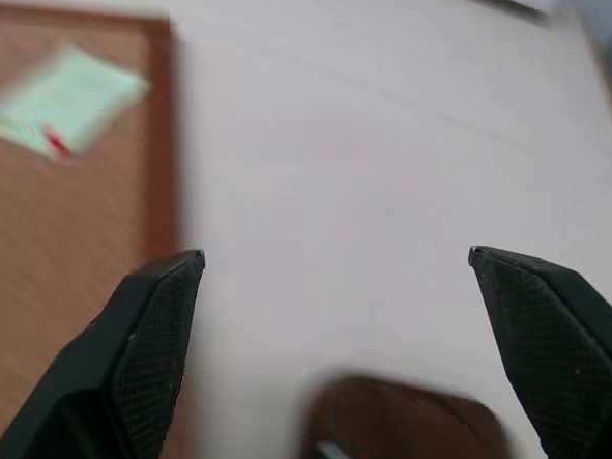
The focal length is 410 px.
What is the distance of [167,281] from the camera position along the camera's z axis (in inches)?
3.06

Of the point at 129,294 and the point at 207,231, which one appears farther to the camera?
the point at 207,231

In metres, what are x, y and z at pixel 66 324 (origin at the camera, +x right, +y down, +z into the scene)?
(-0.089, 0.036, 0.148)

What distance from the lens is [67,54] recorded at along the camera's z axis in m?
0.23

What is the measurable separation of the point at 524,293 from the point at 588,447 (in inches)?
1.07

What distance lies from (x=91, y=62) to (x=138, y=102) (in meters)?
0.04

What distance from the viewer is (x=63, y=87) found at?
0.715 feet

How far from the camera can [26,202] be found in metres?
0.17

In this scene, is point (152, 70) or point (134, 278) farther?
point (152, 70)

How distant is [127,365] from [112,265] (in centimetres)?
11.8

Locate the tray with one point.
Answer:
(405, 422)

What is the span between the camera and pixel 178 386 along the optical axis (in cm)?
8.4

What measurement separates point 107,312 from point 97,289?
105mm

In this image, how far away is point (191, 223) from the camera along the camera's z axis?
0.20m

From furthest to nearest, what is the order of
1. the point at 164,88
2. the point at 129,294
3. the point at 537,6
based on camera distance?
the point at 537,6, the point at 164,88, the point at 129,294

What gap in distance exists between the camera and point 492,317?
0.10m

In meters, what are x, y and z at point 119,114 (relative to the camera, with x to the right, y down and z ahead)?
(-0.101, -0.062, 0.215)

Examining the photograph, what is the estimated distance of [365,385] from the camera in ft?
0.54
